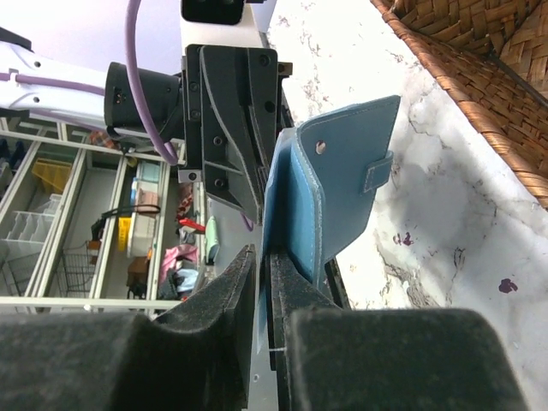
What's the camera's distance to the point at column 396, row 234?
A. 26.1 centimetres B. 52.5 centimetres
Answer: A
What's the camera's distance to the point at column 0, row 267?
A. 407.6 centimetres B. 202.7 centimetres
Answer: B
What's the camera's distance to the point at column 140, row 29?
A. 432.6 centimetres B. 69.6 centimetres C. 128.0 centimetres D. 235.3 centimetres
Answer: B
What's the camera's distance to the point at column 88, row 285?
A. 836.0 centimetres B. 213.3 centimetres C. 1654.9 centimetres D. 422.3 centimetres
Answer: B
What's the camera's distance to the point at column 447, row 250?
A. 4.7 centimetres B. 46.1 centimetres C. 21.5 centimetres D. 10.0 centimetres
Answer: C
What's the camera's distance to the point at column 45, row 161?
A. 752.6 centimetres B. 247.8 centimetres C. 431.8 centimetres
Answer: B
